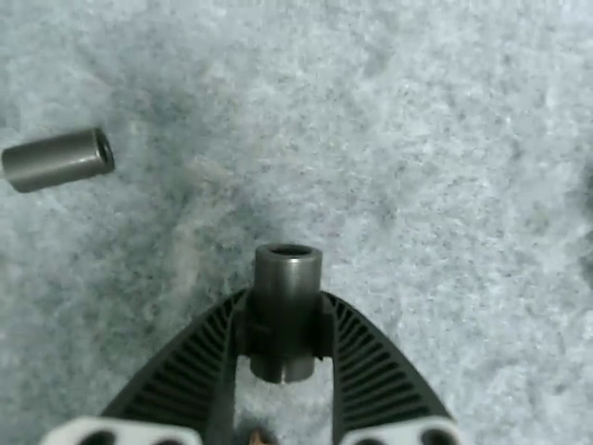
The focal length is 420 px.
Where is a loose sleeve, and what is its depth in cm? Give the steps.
Location: (56, 158)
Endpoints: (49, 137), (60, 183)
Apparent size = √((60 − 49)² + (183 − 137)²) = 47 px
Real size ≈ 1.7 cm
Depth = focal length × real size ÷ apparent size = 420 × 1.7 ÷ 47 = 15.2 cm
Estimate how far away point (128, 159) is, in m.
0.166
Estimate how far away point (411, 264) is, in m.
0.159
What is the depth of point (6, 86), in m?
0.174
